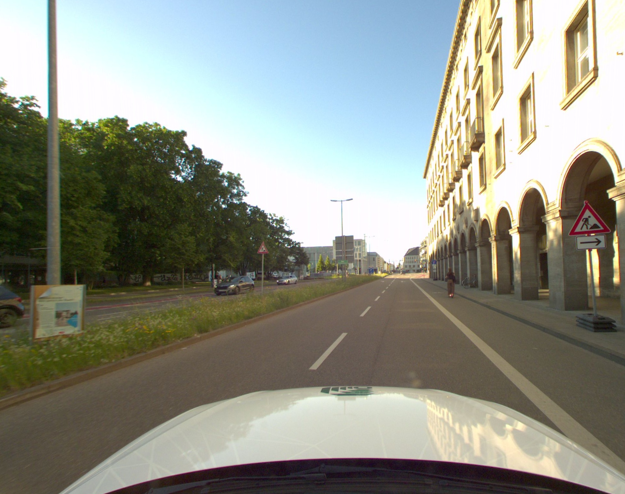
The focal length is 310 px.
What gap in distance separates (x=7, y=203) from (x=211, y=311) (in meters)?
22.8

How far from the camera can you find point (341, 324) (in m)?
8.90

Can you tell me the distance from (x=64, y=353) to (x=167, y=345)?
58.7 inches

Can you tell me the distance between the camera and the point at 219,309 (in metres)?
10.3

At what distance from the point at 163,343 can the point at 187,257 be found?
27610 millimetres

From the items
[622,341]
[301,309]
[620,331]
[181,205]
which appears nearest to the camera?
[622,341]

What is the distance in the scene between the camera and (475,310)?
1146 cm

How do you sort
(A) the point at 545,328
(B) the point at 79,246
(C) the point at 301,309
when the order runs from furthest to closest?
(B) the point at 79,246, (C) the point at 301,309, (A) the point at 545,328

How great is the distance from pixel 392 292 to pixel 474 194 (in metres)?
9.07

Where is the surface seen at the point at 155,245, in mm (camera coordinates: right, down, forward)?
(-17168, -3, 36827)

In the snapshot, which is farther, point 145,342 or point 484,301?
point 484,301

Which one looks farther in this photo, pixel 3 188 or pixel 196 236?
pixel 196 236

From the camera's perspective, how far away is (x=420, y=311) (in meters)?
11.5

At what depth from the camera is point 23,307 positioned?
11.6 meters

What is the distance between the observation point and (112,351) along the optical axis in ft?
18.0

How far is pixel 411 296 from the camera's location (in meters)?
18.4

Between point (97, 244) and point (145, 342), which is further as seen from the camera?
point (97, 244)

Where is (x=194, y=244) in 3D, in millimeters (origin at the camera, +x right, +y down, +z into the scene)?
(-11758, -172, 33286)

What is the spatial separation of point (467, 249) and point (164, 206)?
28.7m

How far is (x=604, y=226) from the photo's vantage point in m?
6.69

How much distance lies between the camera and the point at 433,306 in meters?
13.0

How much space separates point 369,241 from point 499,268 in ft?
152

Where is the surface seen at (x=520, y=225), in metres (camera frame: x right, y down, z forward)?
(9.36, -0.94, 13.37)
